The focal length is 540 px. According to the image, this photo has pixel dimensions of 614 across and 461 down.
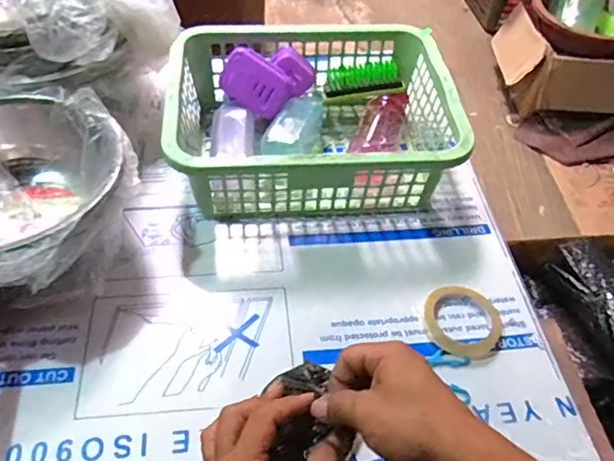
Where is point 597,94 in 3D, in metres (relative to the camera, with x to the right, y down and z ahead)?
(0.881, -0.412, 1.623)

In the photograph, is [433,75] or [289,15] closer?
[433,75]

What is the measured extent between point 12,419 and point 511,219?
1.275 m

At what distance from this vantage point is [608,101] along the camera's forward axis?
1.618 metres

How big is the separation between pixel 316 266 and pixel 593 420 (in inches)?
15.15

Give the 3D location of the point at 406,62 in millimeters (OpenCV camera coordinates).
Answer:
(161, -272, 865)

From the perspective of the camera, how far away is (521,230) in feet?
4.746

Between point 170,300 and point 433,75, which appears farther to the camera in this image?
point 433,75

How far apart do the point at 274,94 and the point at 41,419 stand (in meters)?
0.528

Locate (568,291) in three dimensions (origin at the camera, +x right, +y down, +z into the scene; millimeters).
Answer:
(414, 96, 848)

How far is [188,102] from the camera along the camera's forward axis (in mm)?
811

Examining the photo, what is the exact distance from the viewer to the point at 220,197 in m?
0.755

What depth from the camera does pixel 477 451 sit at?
30.5 cm

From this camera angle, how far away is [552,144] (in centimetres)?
161.7

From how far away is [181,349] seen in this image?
64.2 centimetres

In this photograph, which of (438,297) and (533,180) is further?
(533,180)

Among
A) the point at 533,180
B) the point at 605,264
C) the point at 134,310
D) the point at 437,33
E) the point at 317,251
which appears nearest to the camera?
the point at 134,310

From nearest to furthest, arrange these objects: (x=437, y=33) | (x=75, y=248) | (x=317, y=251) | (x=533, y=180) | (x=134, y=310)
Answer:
1. (x=75, y=248)
2. (x=134, y=310)
3. (x=317, y=251)
4. (x=533, y=180)
5. (x=437, y=33)

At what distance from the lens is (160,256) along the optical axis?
725mm

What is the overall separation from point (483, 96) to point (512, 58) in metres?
0.133

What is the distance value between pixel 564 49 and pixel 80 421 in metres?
1.586

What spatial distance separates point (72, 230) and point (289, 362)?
0.288 meters

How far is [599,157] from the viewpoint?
1.594 meters
